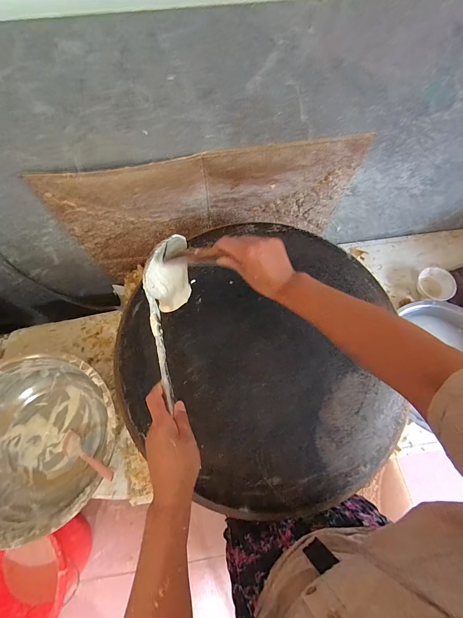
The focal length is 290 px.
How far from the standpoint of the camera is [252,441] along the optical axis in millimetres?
506

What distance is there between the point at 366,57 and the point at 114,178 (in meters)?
0.467

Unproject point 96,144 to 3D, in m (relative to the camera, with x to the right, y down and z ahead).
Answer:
(-0.239, -0.290, 0.522)

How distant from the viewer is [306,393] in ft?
1.714

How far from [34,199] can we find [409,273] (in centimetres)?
102.1

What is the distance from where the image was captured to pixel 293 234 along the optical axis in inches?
24.89

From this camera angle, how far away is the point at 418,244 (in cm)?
96.3

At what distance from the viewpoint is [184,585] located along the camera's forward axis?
1.089 feet

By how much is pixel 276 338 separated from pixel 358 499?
1.751 ft

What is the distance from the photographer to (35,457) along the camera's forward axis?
75.2 cm

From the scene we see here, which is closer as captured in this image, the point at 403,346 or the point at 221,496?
the point at 403,346

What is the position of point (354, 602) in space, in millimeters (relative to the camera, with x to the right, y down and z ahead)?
(103, 245, 247)

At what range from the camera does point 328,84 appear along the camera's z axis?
1.565ft

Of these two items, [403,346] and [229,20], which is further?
[229,20]

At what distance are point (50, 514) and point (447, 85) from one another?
45.41 inches

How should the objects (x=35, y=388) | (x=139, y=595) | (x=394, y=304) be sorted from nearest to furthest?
1. (x=139, y=595)
2. (x=35, y=388)
3. (x=394, y=304)

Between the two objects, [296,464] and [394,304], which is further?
[394,304]

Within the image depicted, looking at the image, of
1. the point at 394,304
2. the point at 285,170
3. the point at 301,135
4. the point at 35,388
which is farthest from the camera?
the point at 394,304

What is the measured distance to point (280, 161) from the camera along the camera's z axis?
0.611 metres

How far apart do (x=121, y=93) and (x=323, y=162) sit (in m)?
0.410

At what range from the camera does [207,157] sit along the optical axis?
1.883 ft

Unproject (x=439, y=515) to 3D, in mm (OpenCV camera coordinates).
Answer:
(196, 194, 277)

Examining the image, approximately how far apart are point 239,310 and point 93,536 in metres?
1.225
